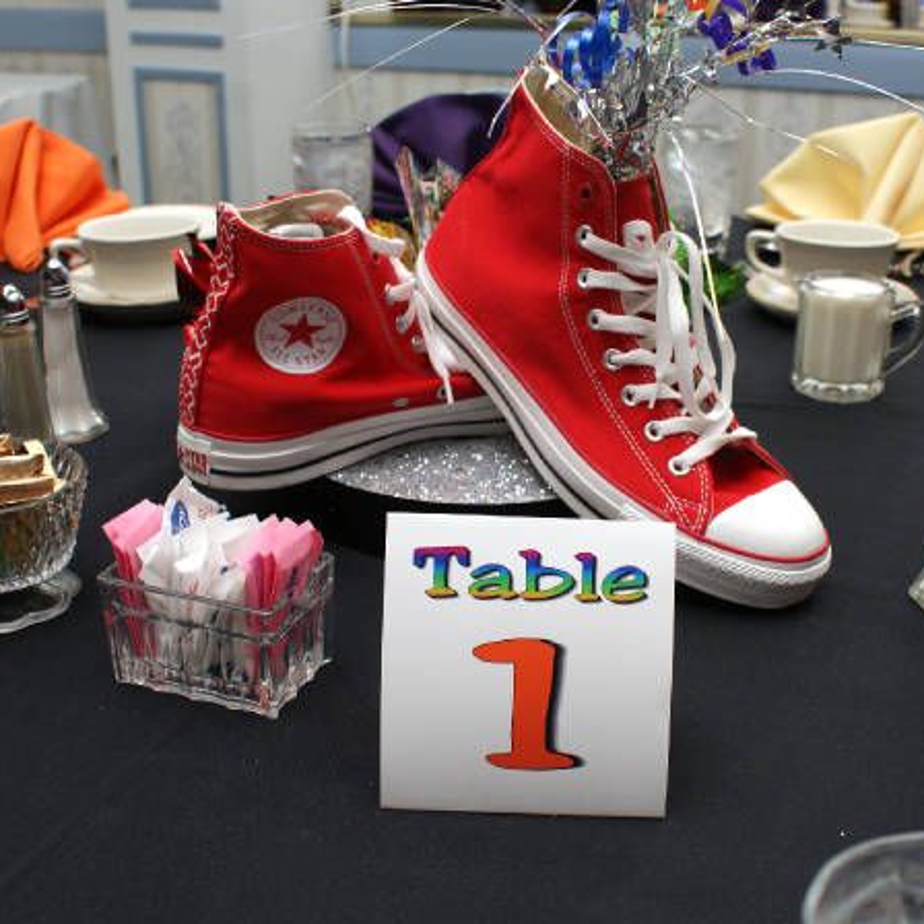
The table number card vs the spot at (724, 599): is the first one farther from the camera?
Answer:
no
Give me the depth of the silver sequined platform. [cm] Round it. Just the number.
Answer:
101
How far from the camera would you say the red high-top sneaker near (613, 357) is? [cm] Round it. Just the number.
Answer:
99
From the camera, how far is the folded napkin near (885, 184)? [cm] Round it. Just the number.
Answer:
153
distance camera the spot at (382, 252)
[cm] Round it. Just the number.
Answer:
100
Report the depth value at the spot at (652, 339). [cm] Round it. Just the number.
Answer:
99
